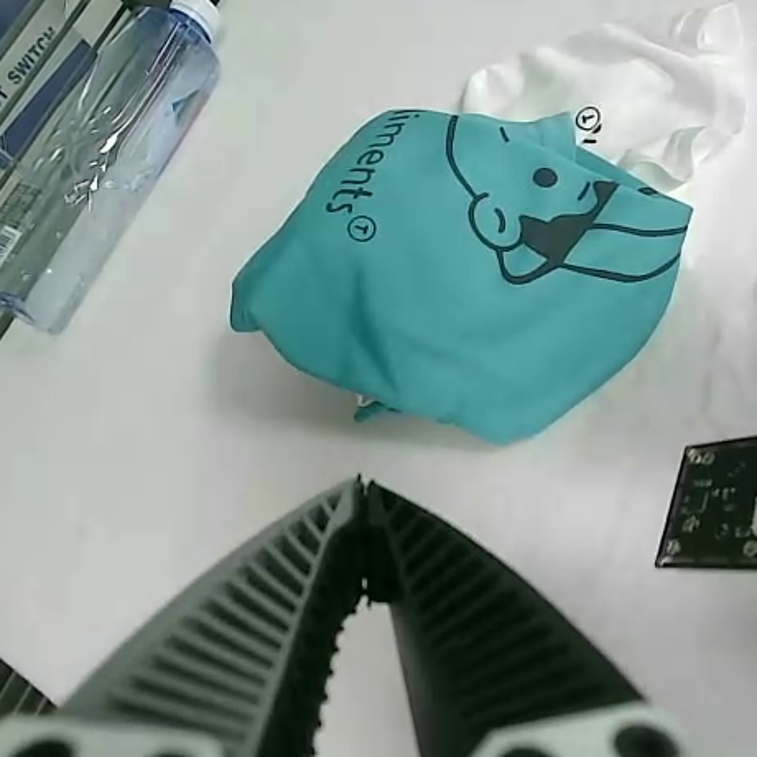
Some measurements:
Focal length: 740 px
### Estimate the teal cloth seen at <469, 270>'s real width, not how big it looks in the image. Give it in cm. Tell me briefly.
The teal cloth seen at <469, 270> is roughly 16.1 cm across.

